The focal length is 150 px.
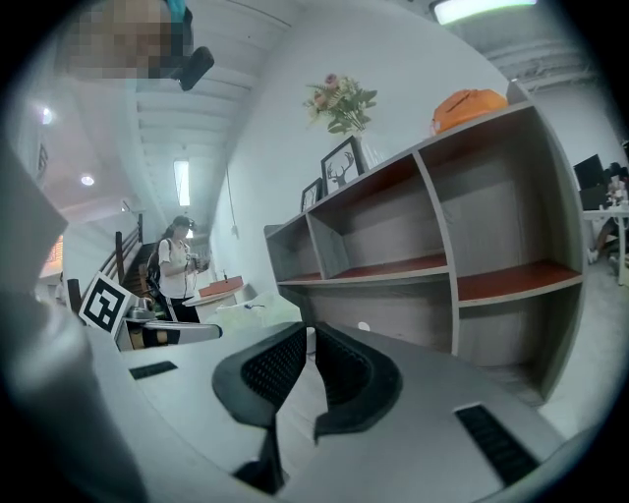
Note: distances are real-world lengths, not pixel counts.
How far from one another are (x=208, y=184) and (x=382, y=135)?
2.72 meters

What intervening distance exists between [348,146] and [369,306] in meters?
0.54

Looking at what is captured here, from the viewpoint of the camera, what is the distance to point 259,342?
0.235ft

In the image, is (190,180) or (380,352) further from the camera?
(190,180)

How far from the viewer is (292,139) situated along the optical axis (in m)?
0.64

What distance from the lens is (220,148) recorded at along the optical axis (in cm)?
162.1

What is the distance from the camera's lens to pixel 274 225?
2.349ft

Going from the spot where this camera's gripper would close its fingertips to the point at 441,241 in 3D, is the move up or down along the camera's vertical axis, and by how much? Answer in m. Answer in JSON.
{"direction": "up", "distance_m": 0.076}

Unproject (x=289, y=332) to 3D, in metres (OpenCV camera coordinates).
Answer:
(-0.015, 0.052, 0.086)

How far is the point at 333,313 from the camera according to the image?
23.85 inches

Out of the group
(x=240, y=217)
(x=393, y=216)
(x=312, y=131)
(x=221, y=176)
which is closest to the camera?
(x=393, y=216)

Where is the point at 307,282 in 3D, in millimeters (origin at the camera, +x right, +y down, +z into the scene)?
(-22, 107, 493)

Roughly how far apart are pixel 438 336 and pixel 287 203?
80.8 cm

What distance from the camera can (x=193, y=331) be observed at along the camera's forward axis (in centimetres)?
14.7

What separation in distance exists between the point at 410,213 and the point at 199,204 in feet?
10.58

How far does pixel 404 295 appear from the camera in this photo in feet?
1.25

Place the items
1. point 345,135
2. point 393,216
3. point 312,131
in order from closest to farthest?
1. point 393,216
2. point 345,135
3. point 312,131

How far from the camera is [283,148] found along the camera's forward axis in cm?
69.8

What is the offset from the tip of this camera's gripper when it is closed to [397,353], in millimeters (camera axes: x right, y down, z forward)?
(49, -1, -46)

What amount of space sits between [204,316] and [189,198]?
2.35 metres

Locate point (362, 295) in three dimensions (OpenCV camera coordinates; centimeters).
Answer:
(16.8, 15.5, 48.9)

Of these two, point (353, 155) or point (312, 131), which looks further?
point (312, 131)

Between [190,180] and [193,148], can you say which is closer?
[193,148]

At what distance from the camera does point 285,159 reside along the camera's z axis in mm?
699

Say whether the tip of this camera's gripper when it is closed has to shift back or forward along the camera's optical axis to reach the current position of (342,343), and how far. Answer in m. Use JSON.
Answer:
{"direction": "back", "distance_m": 0.033}

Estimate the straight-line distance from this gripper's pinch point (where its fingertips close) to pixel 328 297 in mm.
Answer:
531

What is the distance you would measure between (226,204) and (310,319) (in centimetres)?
172.8
